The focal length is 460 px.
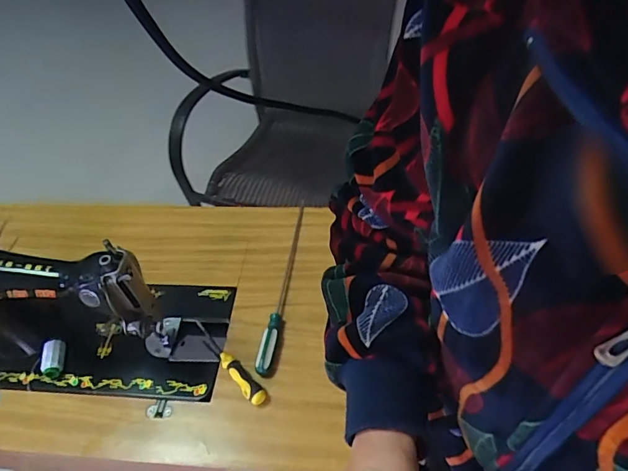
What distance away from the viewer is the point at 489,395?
0.28m

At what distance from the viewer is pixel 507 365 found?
0.25 metres

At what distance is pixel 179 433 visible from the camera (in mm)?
569

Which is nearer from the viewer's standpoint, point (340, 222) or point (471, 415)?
point (471, 415)

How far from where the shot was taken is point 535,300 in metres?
0.22

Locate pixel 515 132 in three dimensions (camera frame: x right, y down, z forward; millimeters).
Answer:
(94, -48, 214)

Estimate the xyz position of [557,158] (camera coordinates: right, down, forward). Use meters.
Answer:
(0.108, -0.034, 0.202)

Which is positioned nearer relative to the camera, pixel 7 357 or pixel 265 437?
pixel 265 437

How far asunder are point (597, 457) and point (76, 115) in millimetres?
1286

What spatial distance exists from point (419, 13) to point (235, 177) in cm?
118.3

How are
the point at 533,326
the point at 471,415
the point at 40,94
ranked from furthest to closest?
the point at 40,94 → the point at 471,415 → the point at 533,326

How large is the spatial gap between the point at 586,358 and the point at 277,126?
1.50 meters

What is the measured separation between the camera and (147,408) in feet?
1.96

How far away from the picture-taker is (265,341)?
61.9cm

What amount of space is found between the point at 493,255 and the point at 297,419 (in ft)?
1.35

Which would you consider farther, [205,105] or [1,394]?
[205,105]

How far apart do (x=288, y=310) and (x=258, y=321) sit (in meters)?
0.05

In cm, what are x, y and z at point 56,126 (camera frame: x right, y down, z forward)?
(-70.0, -29.6, 124.2)

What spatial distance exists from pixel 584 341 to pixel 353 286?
0.18 m

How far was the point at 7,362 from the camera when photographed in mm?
669

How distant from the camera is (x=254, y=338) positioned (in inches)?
25.61

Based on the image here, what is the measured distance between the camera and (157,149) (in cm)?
135.3

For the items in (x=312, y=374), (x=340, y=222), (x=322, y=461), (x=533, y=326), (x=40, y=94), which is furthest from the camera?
(x=40, y=94)
